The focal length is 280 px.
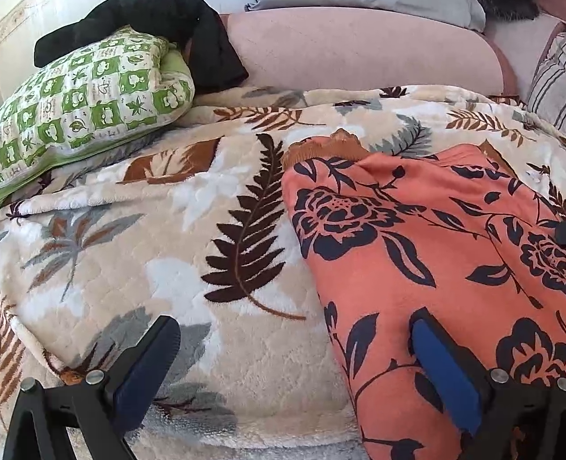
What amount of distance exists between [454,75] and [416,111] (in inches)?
7.81

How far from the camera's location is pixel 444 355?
7.5cm

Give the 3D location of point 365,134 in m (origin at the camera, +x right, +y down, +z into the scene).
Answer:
(0.106, -0.125, 0.331)

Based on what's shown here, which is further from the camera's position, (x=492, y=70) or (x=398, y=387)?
(x=492, y=70)

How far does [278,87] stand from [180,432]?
0.484 m

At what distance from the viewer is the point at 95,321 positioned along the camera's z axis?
0.546 ft

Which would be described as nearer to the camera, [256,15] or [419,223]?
[419,223]

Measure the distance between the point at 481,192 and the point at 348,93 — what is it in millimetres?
338

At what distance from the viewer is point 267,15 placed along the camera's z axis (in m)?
0.417

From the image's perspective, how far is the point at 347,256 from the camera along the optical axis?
0.448ft

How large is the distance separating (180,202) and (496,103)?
0.671 m

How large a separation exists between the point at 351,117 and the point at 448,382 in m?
0.382

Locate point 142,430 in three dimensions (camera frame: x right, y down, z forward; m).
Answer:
(-0.081, 0.112, 0.110)

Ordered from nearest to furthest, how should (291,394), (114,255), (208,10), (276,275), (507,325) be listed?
1. (507,325)
2. (291,394)
3. (276,275)
4. (114,255)
5. (208,10)

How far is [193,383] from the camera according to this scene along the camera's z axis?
13.8 centimetres

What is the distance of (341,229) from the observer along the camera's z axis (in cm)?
15.2

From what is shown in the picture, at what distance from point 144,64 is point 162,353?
37.7cm

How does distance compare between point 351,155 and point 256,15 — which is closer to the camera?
point 351,155

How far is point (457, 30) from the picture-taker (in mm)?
431

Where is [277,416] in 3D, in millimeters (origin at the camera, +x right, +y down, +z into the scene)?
(-4, 99, 122)

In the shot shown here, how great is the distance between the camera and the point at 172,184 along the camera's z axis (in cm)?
27.4

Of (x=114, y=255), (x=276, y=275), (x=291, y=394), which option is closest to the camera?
(x=291, y=394)

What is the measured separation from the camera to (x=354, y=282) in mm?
126
